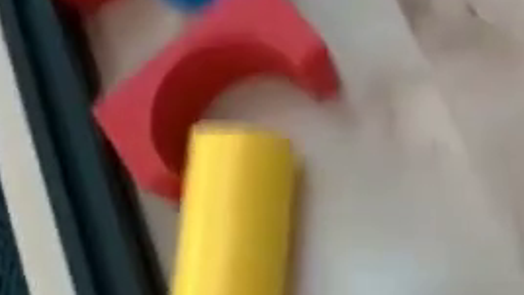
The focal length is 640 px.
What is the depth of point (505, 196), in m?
0.17
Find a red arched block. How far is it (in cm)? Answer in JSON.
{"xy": [251, 38], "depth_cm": 16.4}
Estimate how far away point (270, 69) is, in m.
0.18
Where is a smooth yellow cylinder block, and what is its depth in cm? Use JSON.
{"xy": [241, 161], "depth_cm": 16.1}
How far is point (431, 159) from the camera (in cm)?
17.3
